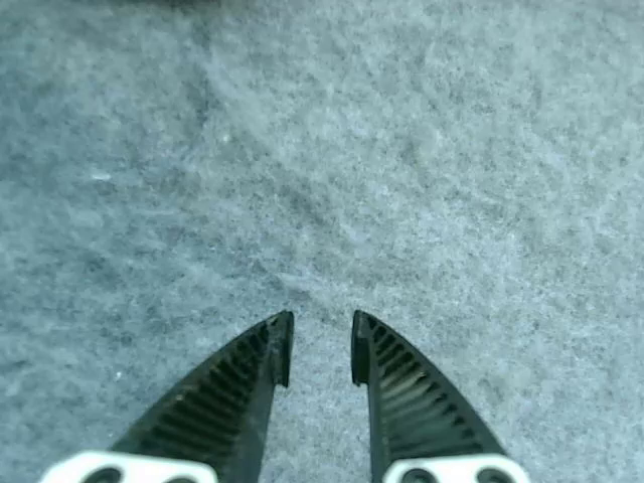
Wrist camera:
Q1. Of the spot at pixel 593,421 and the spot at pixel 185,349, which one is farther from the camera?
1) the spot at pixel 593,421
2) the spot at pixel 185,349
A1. 1) the spot at pixel 593,421

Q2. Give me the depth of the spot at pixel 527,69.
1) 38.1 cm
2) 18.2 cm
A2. 2) 18.2 cm

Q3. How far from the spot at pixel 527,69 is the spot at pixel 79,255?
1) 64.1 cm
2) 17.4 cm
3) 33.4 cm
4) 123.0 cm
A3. 2) 17.4 cm

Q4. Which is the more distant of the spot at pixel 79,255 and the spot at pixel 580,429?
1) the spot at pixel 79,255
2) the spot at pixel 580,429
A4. 2) the spot at pixel 580,429

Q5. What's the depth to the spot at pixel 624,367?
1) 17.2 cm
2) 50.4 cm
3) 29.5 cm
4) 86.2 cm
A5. 1) 17.2 cm

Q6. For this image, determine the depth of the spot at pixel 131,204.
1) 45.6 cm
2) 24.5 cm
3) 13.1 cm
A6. 3) 13.1 cm

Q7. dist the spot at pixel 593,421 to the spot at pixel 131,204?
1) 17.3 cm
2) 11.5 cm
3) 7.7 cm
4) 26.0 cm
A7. 1) 17.3 cm

